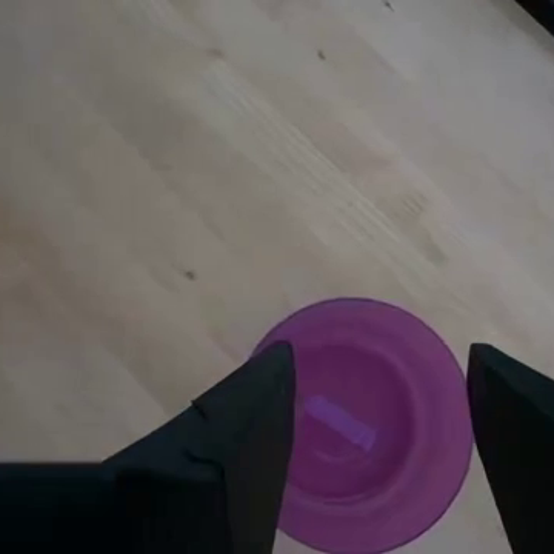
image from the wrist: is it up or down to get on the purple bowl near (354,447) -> Down
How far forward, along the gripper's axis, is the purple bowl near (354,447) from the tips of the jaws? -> Approx. 122 millimetres
